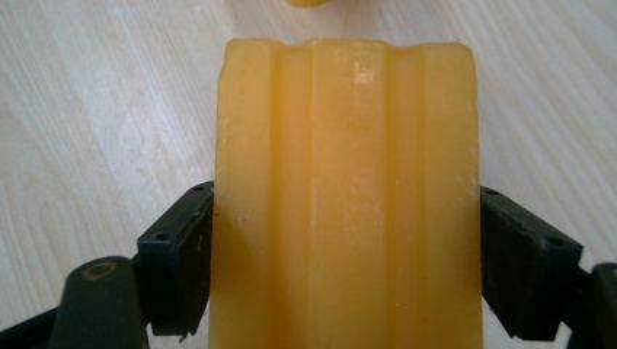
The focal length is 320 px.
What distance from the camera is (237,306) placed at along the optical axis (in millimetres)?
80

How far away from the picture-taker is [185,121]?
0.155m

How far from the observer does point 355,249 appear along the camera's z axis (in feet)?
0.260

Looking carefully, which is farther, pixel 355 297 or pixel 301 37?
pixel 301 37

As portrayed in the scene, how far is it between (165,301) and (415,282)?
5.9 cm

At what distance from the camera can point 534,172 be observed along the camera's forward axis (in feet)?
0.500

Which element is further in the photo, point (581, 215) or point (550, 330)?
point (581, 215)

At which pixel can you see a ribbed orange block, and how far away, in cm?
[349,146], 8.1 cm

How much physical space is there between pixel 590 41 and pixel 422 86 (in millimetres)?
139

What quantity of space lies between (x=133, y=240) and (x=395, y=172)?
13.0cm

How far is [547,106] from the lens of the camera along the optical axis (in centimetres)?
15.5

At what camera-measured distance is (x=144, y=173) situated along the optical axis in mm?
153

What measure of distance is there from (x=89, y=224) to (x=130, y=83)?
72mm

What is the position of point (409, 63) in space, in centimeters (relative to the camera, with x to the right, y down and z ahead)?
(2.7, -3.0, 8.4)

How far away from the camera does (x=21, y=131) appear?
0.507ft

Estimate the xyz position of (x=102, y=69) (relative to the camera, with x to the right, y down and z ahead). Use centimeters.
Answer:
(-10.3, -5.4, 15.8)

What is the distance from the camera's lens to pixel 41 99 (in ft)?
0.512
